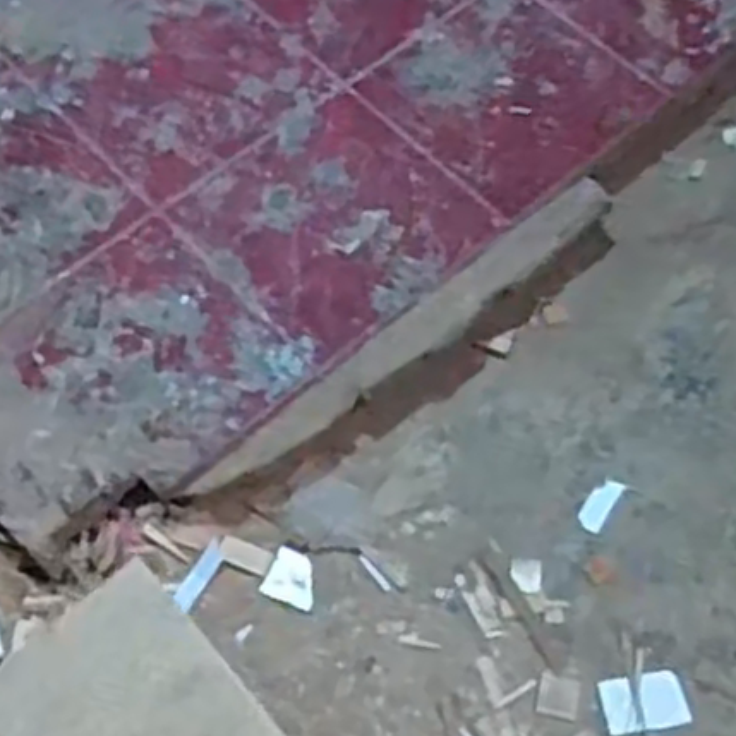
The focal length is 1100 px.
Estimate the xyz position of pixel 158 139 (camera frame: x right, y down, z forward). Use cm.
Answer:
(-25.8, -28.2, 136.9)

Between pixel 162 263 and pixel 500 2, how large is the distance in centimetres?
57.1

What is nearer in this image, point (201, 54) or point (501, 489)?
point (501, 489)

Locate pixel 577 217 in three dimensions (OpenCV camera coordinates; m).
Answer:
(0.256, -0.184, 1.341)

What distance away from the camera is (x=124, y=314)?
1258 mm

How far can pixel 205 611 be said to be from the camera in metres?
1.207

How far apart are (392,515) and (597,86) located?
23.43 inches

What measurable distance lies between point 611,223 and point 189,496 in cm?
64.0

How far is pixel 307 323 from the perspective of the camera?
1.244 meters

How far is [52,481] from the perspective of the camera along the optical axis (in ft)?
3.821

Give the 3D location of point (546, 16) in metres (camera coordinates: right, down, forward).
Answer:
(0.233, -0.459, 1.433)

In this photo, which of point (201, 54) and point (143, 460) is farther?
point (201, 54)

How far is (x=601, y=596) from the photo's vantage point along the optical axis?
1217 millimetres

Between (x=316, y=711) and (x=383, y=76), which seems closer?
(x=316, y=711)

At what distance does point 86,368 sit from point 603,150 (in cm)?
67.2

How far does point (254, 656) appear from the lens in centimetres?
119.8

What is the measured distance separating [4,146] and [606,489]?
0.838 meters

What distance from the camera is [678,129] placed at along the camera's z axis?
1454 millimetres

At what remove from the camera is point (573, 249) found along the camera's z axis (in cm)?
140.7

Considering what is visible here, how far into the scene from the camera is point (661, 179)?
144.4cm

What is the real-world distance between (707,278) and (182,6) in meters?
0.775
